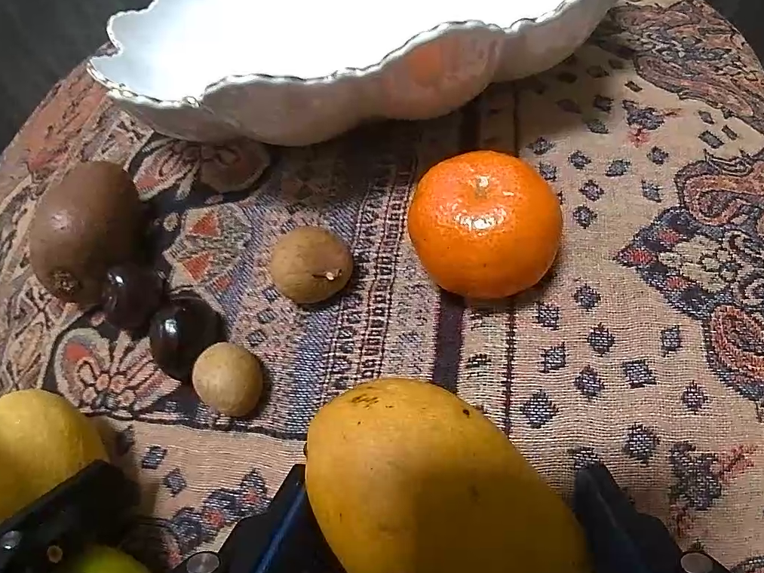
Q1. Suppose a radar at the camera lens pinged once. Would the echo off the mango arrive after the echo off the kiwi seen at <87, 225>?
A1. no

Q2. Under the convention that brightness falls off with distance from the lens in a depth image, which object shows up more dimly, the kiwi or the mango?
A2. the kiwi

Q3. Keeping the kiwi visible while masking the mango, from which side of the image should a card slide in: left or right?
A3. right

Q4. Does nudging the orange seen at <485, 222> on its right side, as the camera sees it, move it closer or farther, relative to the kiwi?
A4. closer

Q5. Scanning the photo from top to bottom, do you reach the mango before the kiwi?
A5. no

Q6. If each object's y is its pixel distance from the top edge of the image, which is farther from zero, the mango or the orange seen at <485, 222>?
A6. the mango

